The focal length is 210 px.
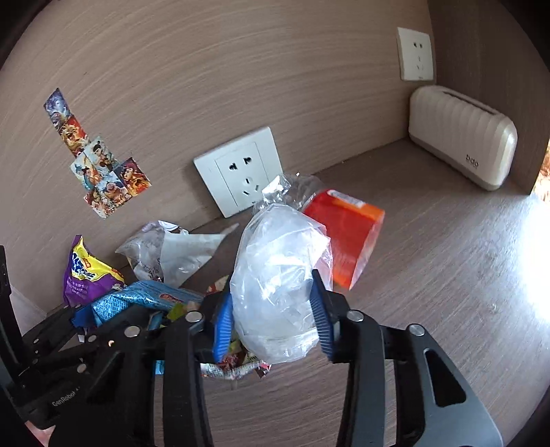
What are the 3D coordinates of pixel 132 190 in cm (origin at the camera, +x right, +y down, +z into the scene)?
(-15.5, -3.8, 19.0)

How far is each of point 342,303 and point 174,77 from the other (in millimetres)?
212

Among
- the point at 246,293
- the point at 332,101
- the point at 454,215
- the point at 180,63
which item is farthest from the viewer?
the point at 332,101

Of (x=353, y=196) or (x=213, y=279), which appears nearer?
(x=213, y=279)

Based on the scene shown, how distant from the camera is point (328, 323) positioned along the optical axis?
2.95 inches

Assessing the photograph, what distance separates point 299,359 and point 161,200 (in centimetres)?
20.8

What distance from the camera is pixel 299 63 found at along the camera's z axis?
0.546 ft

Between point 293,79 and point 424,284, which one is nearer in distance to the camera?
point 424,284

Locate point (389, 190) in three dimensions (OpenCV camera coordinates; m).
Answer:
(0.132, -0.041, 0.213)

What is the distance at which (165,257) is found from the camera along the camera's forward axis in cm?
18.1

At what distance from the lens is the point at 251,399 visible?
11.4 cm

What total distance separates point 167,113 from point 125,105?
0.045m

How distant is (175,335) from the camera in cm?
6.3

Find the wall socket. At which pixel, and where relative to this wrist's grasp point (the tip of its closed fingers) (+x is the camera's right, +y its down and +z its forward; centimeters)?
(241, 172), offset (-3.6, -9.3, 8.8)

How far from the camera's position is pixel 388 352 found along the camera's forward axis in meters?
0.061

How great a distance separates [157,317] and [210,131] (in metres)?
0.170

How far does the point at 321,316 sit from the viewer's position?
0.280 feet

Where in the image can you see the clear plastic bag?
(278, 282)

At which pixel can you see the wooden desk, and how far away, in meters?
(447, 275), 0.132 meters

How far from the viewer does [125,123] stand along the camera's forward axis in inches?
5.70
